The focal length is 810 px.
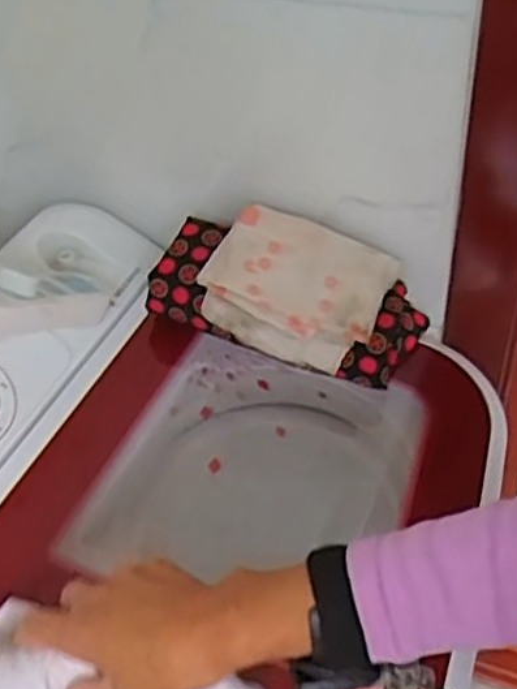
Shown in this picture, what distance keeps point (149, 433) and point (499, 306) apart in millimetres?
367

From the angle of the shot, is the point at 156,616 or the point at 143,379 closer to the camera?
the point at 156,616

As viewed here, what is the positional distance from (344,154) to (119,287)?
24.8 cm

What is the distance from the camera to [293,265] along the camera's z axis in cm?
66.4

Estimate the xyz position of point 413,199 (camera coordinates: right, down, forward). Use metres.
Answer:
(0.129, -0.120, 0.657)

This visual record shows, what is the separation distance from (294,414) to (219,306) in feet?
0.52

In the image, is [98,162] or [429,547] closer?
[429,547]

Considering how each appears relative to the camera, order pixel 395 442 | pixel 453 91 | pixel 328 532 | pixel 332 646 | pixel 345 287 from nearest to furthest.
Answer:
pixel 332 646 < pixel 453 91 < pixel 345 287 < pixel 395 442 < pixel 328 532

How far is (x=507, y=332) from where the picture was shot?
0.79m

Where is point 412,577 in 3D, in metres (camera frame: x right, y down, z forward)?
(0.077, 0.117, 0.412)

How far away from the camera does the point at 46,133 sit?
73.1 cm

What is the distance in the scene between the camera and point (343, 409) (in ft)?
2.41

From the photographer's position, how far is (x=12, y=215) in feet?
2.58

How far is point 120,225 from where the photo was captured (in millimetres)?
791

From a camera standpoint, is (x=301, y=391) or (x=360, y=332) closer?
(x=360, y=332)

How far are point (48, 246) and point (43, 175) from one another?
7.5 cm

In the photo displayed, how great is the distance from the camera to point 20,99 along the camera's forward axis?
69.8cm

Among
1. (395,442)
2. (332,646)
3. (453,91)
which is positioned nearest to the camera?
(332,646)

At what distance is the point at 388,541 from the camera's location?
43.1cm

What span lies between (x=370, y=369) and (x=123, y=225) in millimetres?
298

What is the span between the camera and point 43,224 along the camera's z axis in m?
0.76

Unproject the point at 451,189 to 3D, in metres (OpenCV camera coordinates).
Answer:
(0.154, -0.124, 0.632)

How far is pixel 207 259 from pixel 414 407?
0.22 metres
